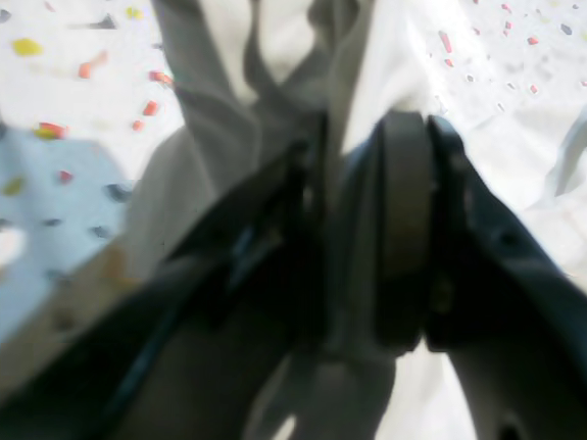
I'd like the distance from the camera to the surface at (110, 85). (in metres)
About 0.288 m.

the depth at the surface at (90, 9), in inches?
About 11.7 in.

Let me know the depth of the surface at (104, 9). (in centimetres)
About 30.1 cm.

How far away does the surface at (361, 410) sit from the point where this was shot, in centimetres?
About 11.7 cm.

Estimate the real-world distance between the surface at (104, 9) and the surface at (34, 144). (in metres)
About 0.087 m.

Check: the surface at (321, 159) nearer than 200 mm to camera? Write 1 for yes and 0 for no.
1

